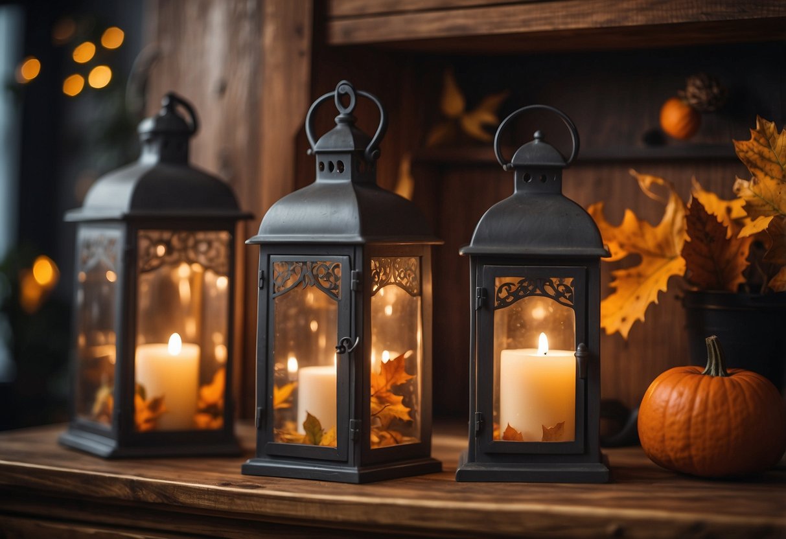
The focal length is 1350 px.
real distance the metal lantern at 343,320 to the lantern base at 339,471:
13 cm
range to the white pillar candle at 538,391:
113 cm
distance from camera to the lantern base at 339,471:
113 cm
